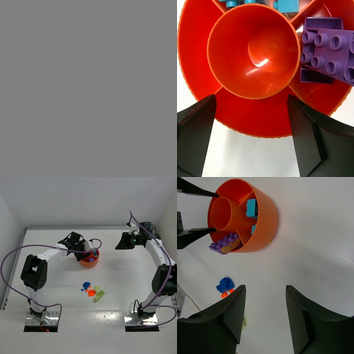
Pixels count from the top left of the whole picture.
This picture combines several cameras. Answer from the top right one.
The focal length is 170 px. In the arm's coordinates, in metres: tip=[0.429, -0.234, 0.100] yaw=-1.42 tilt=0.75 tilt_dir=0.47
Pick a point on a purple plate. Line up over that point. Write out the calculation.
Purple plate: at (343, 57)
Going straight down, the gripper lands at: (270, 82)
Error right in the picture ≈ 0.068 m
Error up in the picture ≈ 0.038 m
Picture right, in the arm's axes = (cos(yaw), sin(yaw)) = (cos(-1.42), sin(-1.42)) = (0.150, -0.989)
Picture up, in the arm's axes = (-sin(yaw), cos(yaw)) = (0.989, 0.150)
Move = error right × picture right + error up × picture up = 0.068 × (0.150, -0.989) + 0.038 × (0.989, 0.150) = (0.048, -0.062) m
New position = tip + move = (0.429, -0.234) + (0.048, -0.062) = (0.477, -0.296) m
Length of the move = √(0.048² + (-0.062)²) = 0.078 m
Lined up before moving (within 0.02 m)? 0.078 ≥ 0.02, so no
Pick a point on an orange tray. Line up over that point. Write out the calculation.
Orange tray: at (196, 83)
Going straight down, the gripper lands at: (270, 82)
Error right in the picture ≈ -0.052 m
Error up in the picture ≈ 0.013 m
Picture right, in the arm's axes = (cos(yaw), sin(yaw)) = (cos(-1.42), sin(-1.42)) = (0.150, -0.989)
Picture up, in the arm's axes = (-sin(yaw), cos(yaw)) = (0.989, 0.150)
Move = error right × picture right + error up × picture up = -0.052 × (0.150, -0.989) + 0.013 × (0.989, 0.150) = (0.005, 0.053) m
New position = tip + move = (0.429, -0.234) + (0.005, 0.053) = (0.434, -0.181) m
Length of the move = √(0.005² + 0.053²) = 0.053 m
Lined up before moving (within 0.02 m)? 0.053 ≥ 0.02, so no
